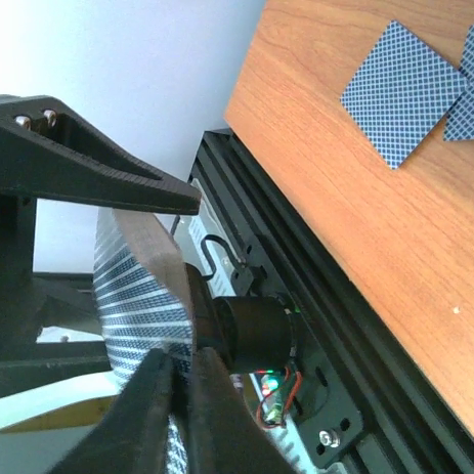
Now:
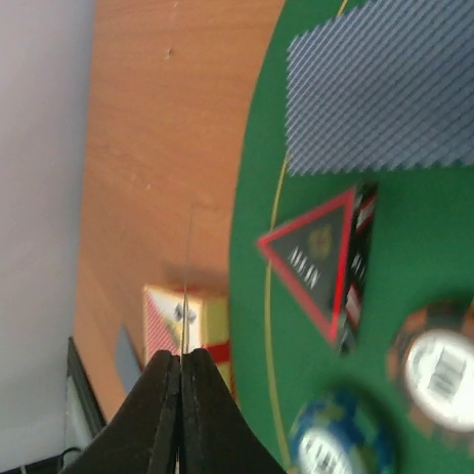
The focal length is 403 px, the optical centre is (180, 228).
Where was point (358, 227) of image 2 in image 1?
out of view
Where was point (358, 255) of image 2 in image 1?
out of view
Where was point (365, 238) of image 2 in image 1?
out of view
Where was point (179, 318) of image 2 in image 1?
out of view
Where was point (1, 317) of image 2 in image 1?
[138, 75]
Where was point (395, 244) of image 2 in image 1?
out of view
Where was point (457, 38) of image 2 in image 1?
out of view
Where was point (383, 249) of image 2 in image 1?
out of view
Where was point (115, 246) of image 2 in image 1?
out of view
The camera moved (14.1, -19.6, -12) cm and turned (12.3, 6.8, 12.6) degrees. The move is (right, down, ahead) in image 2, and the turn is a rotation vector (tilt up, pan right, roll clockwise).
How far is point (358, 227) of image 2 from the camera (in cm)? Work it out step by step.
Match in image 1: out of view, so can't triangulate
Estimated depth ≈ 15.0 cm
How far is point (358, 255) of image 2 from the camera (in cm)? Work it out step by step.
Match in image 1: out of view, so can't triangulate
Estimated depth ≈ 15.2 cm
